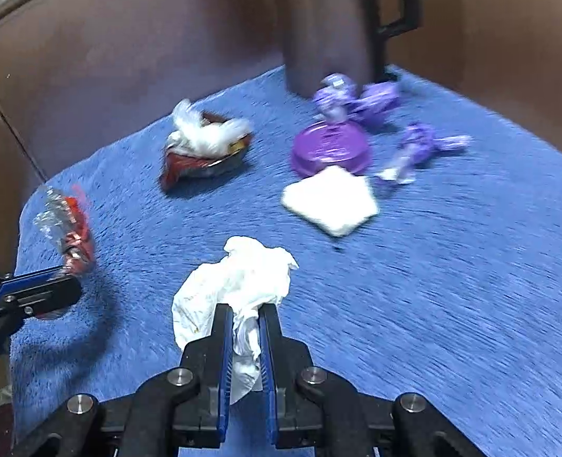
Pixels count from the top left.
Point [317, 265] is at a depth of 23.3 cm.
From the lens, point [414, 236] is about 23.5 cm away.
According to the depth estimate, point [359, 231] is 24.8 cm from the camera.
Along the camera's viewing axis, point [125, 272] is 25.6 cm out.
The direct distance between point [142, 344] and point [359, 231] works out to 18.4 cm.
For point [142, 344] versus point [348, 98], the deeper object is point [348, 98].
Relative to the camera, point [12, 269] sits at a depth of 43.3 cm.
